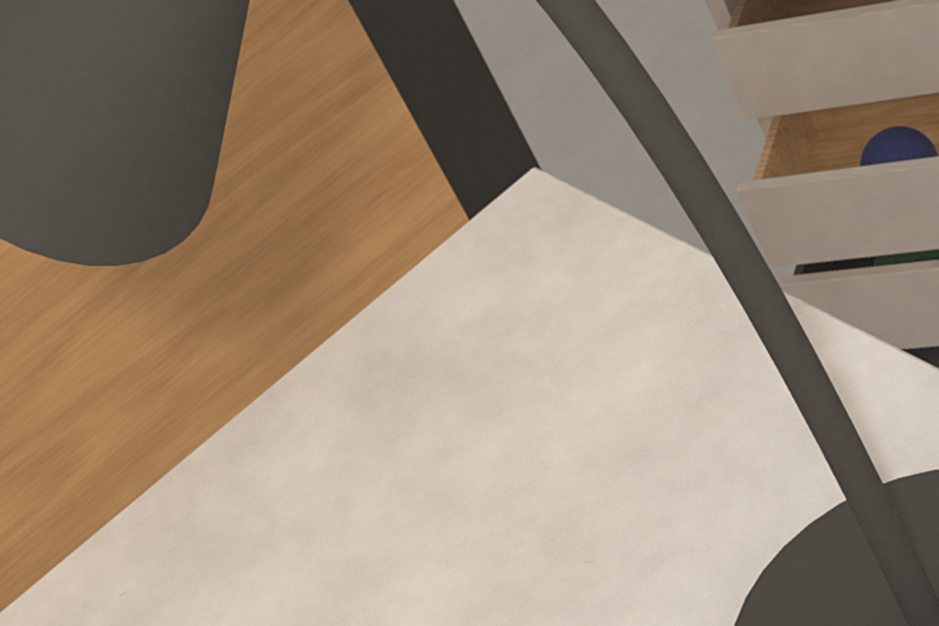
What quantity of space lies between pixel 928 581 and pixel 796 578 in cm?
5.7

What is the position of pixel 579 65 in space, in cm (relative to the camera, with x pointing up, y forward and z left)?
(27.8, 263.6, -12.3)

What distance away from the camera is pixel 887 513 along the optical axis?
0.707 meters

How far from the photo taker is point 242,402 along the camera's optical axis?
3.868ft

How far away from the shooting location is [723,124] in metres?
2.438

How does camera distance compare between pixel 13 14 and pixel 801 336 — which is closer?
pixel 13 14

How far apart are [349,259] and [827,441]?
53.0cm

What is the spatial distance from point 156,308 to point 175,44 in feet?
1.774

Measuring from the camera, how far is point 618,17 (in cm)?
267.5

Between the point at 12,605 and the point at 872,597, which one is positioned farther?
the point at 12,605

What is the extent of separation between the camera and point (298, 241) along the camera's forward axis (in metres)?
1.165

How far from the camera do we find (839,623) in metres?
0.753

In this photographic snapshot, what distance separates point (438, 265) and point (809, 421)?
360 millimetres

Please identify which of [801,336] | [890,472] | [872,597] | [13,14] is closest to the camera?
[13,14]

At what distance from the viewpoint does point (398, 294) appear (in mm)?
1018

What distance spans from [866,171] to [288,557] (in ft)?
3.614

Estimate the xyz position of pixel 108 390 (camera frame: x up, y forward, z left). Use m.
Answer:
(-0.038, 1.134, 0.174)

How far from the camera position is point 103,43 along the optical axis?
59.8 cm

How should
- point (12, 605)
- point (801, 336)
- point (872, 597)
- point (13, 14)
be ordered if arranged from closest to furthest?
point (13, 14)
point (801, 336)
point (872, 597)
point (12, 605)

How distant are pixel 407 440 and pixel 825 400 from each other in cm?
29.5

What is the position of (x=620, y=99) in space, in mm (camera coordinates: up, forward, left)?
(56, 613, -39)

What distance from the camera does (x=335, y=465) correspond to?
3.116ft
